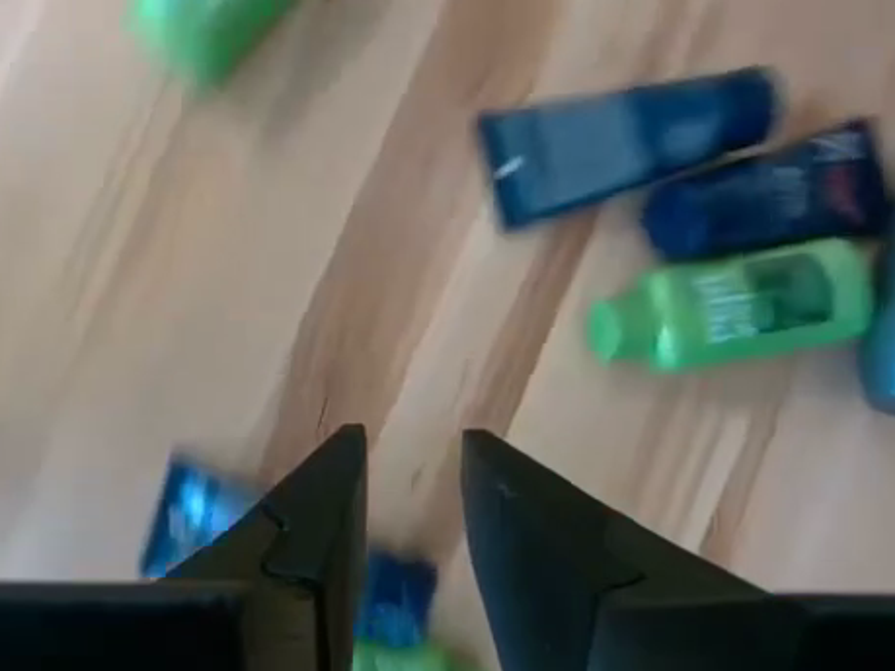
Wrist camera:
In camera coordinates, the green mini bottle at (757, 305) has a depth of 9 in.
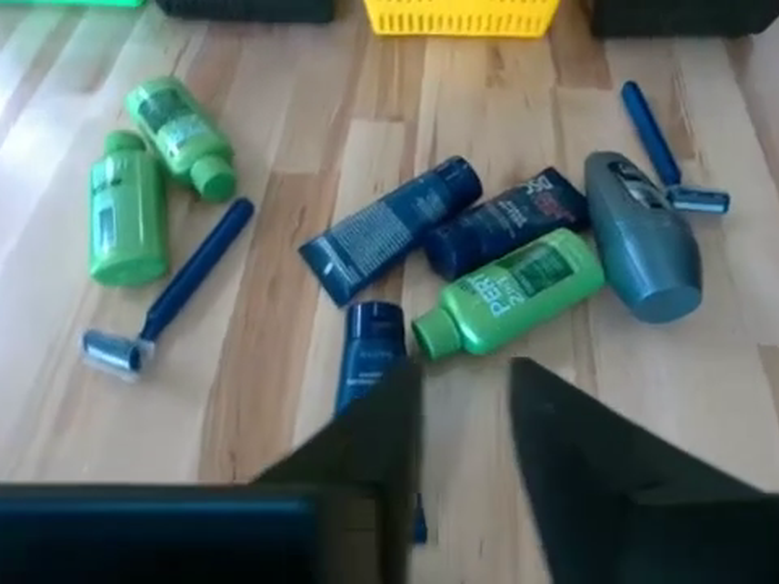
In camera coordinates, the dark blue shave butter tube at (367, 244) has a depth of 11 in.
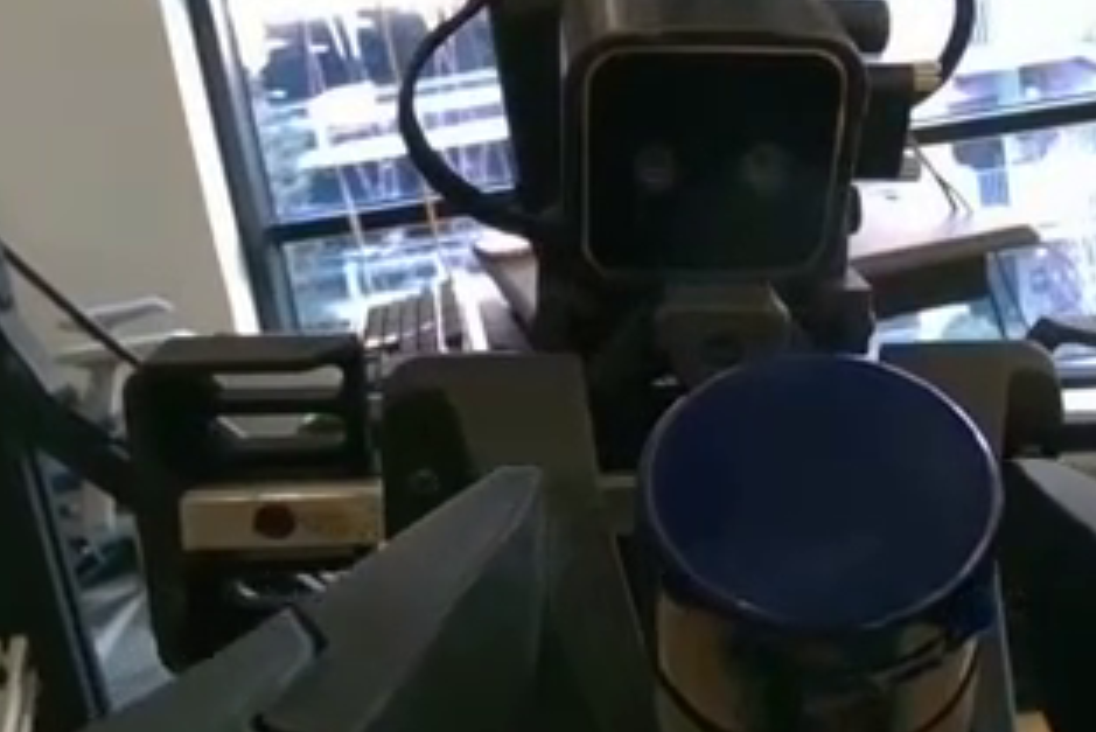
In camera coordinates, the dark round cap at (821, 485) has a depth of 4 in.
